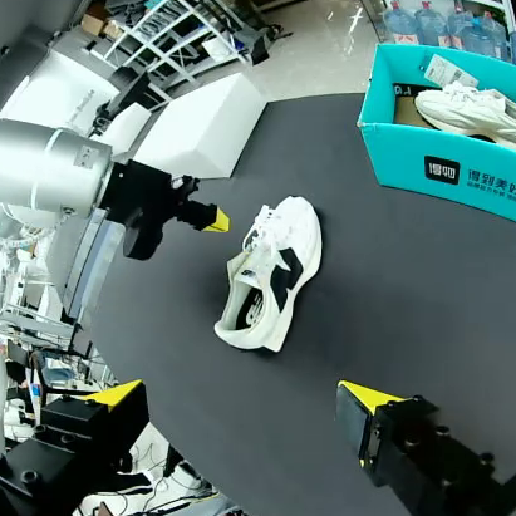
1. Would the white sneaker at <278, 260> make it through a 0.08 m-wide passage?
No.
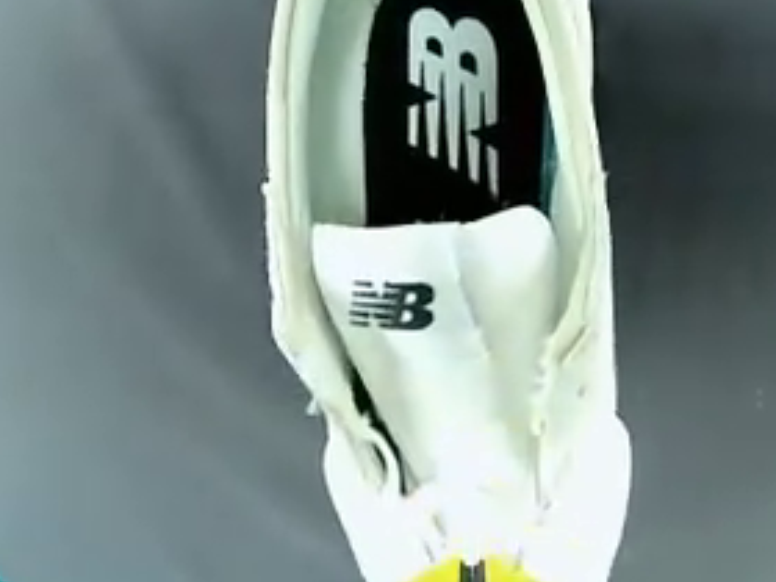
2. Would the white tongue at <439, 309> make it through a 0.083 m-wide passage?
Yes.
